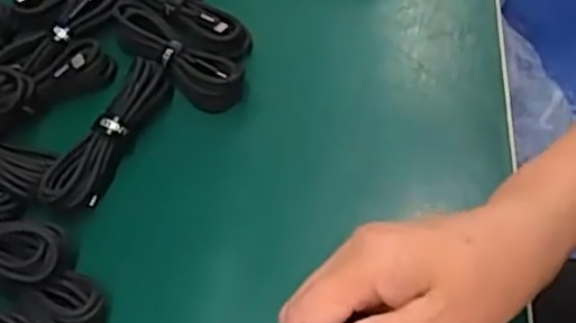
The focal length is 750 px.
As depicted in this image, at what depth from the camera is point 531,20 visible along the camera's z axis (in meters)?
1.297

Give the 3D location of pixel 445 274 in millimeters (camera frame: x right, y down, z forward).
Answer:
(64, 46, 308)

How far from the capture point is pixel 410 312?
307mm

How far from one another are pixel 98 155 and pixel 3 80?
0.261ft

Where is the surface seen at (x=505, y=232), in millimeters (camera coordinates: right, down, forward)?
(92, 30, 317)

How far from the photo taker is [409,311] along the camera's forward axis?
12.09 inches

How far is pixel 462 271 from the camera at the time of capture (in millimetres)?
308

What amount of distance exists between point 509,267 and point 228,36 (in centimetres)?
25.4

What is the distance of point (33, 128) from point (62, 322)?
0.481 feet

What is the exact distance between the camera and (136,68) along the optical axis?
1.592 ft

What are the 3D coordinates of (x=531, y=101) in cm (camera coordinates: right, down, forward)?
(37.6, -9.3, 114.8)

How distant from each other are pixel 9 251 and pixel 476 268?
0.880 ft

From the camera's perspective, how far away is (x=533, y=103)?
114.6 cm

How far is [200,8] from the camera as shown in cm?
51.2

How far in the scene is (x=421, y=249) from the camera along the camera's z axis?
0.310 metres

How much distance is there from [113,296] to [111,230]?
0.042 metres

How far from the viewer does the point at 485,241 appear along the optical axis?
31.4cm

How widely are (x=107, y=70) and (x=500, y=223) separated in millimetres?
305
